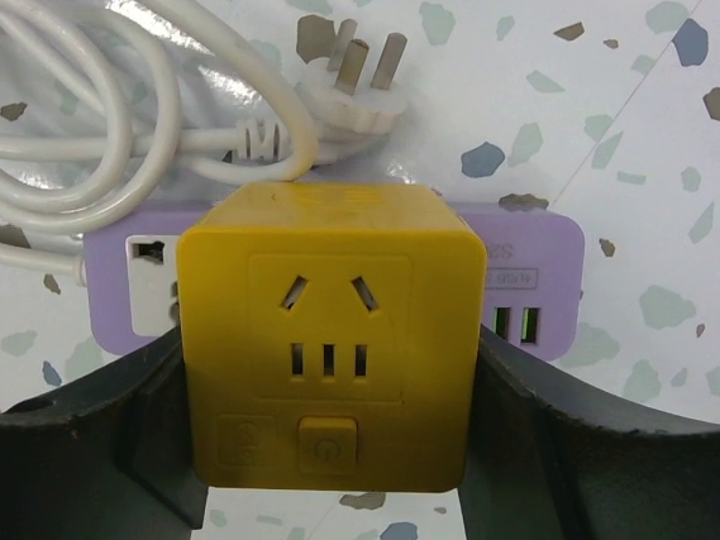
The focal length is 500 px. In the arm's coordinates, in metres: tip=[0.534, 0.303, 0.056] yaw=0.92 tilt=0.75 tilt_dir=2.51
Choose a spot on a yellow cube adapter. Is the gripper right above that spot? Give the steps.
Yellow cube adapter: at (329, 335)
Where the gripper would land: (331, 313)
Error right in the image ≈ 0.001 m
Error up in the image ≈ 0.009 m (measured in the arm's xy plane; from this camera angle, the point appears below the landing spot)
Image right, in the arm's axes = (cos(yaw), sin(yaw)) = (cos(0.92), sin(0.92)) = (0.606, 0.796)
Image up, in the arm's axes = (-sin(yaw), cos(yaw)) = (-0.796, 0.606)
Move = error right · image right + error up · image up = 0.001 · (0.606, 0.796) + 0.009 · (-0.796, 0.606) = (-0.007, 0.006) m
New position = tip + move = (0.534, 0.303) + (-0.007, 0.006) = (0.527, 0.309) m
Length of the move = √((-0.007)² + 0.006²) = 0.009 m
Lined up (within 0.02 m)? 0.009 < 0.02, so yes
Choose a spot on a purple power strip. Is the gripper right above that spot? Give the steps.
Purple power strip: at (529, 285)
Where the gripper would land: (331, 313)
Error right in the image ≈ 0.062 m
Error up in the image ≈ 0.008 m
Image right, in the arm's axes = (cos(yaw), sin(yaw)) = (cos(0.92), sin(0.92)) = (0.606, 0.796)
Image up, in the arm's axes = (-sin(yaw), cos(yaw)) = (-0.796, 0.606)
Move = error right · image right + error up · image up = 0.062 · (0.606, 0.796) + 0.008 · (-0.796, 0.606) = (0.031, 0.054) m
New position = tip + move = (0.534, 0.303) + (0.031, 0.054) = (0.565, 0.357) m
Length of the move = √(0.031² + 0.054²) = 0.062 m
Lined up (within 0.02 m)? 0.062 ≥ 0.02, so no
